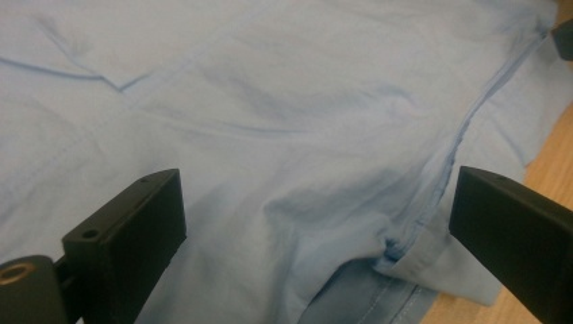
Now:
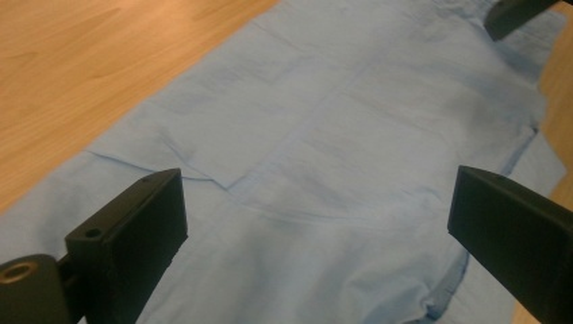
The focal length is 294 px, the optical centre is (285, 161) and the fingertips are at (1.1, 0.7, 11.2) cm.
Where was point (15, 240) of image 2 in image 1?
out of view
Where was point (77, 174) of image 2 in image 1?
out of view
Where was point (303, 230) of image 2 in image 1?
[223, 145]
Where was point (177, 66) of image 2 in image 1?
out of view
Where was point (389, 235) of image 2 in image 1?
[340, 148]
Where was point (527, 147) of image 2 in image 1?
[531, 52]
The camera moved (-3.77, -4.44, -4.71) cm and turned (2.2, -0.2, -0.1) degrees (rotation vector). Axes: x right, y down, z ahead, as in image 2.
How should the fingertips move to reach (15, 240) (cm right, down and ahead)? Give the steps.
In image 1: out of view, so can't triangulate
Estimated depth ≈ 15.1 cm
Right of the camera = (x - centre x) × depth / focal length = (15 - 285) × 15.1 / 294 = -13.9 cm
Down from the camera = (y - centre y) × depth / focal length = (240 - 161) × 15.1 / 294 = 4.1 cm
From the fingertips = (right, down, depth) - fingertips = (-13.9, 4.1, 15.1) - (1.1, 0.7, 11.2) = (-15.0, 3.4, 3.9) cm
Between the fingers? no
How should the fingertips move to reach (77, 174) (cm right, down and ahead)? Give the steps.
In image 1: out of view, so can't triangulate
Estimated depth ≈ 16.4 cm
Right of the camera ≈ -11.8 cm
Down from the camera ≈ 0.8 cm
From the fingertips = (right, down, depth) - fingertips = (-11.8, 0.8, 16.4) - (1.1, 0.7, 11.2) = (-12.9, 0.1, 5.2) cm
Between the fingers? no
